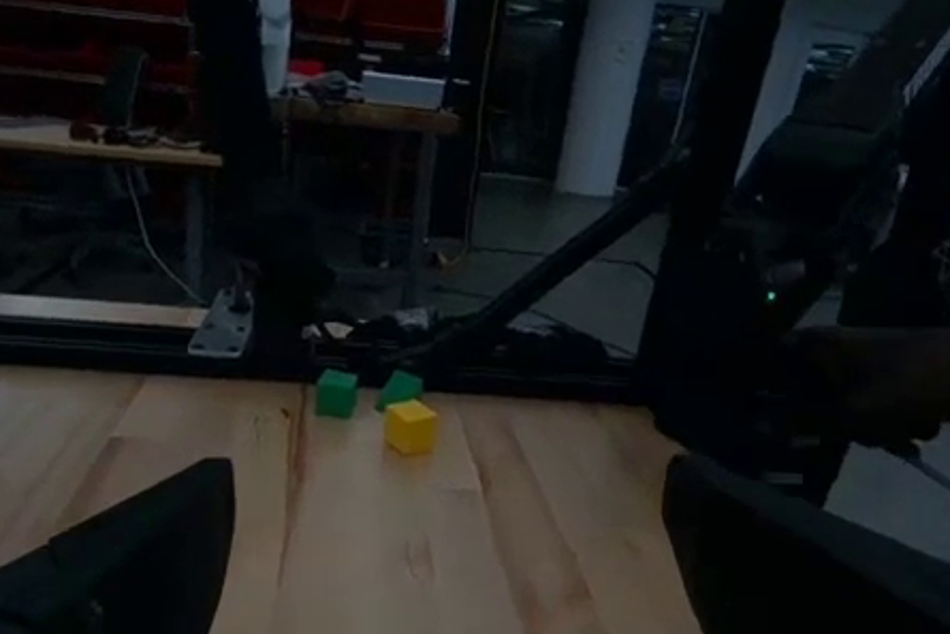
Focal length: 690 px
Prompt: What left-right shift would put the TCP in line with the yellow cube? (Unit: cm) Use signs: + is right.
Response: -0.3

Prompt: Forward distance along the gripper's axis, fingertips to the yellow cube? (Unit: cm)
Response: 40.0

